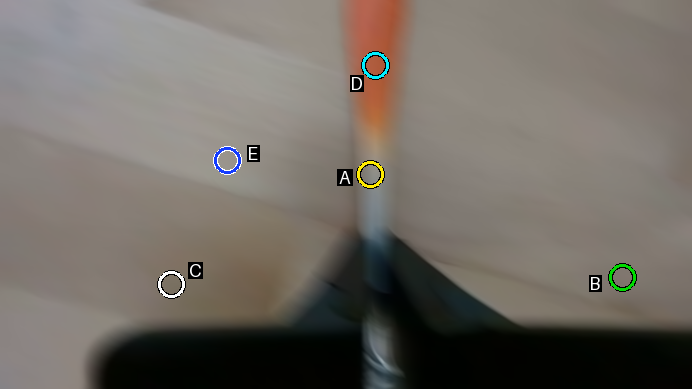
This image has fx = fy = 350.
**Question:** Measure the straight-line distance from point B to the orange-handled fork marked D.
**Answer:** 10.3 cm

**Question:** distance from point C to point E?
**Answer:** 4.4 cm

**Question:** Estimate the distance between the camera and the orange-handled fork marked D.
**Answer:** 10.2 cm

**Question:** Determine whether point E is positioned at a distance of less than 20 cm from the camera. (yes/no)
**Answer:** yes

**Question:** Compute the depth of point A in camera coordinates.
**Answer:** 10.3 cm

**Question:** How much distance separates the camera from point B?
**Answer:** 11.1 cm

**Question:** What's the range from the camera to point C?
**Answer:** 11.2 cm

